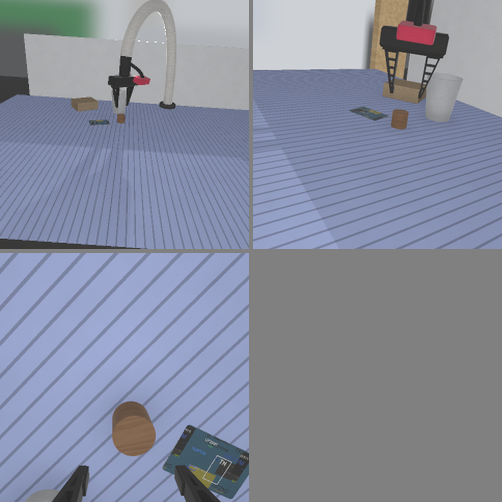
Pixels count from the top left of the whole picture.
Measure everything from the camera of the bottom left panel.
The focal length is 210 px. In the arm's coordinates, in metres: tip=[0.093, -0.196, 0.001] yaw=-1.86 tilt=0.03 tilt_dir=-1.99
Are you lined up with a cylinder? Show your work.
Cylinder: pixel (132, 429)
Where the gripper would land: (127, 441)
Gap right in the image ≈ 0.003 m
Gap up in the image ≈ 0.010 m
Image right, in the arm's axes = (cos(yaw), sin(yaw)) = (cos(-1.86), sin(-1.86)) = (-0.285, -0.958)
Image up, in the arm's axes = (-sin(yaw), cos(yaw)) = (0.958, -0.285)
Move = gap right × image right + gap up × image up = 0.003 × (-0.285, -0.958) + 0.010 × (0.958, -0.285) = (0.009, -0.006) m
New position = tip + move = (0.093, -0.196) + (0.009, -0.006) = (0.102, -0.202) m
Distance to move = √(0.009² + (-0.006)²) = 0.011 m
Lined up (within 0.02 m)? 0.011 < 0.02, so yes
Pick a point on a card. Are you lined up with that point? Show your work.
Card: pixel (212, 461)
Where the gripper would land: (127, 441)
Gap right in the image ≈ 0.089 m
Gap up in the image ≈ -0.041 m
Image right, in the arm's axes = (cos(yaw), sin(yaw)) = (cos(-1.86), sin(-1.86)) = (-0.285, -0.958)
Image up, in the arm's axes = (-sin(yaw), cos(yaw)) = (0.958, -0.285)
Move = gap right × image right + gap up × image up = 0.089 × (-0.285, -0.958) + (-0.041) × (0.958, -0.285) = (-0.065, -0.074) m
New position = tip + move = (0.093, -0.196) + (-0.065, -0.074) = (0.028, -0.270) m
Distance to move = √((-0.065)² + (-0.074)²) = 0.098 m
Lined up (within 0.02 m)? 0.098 ≥ 0.02, so no
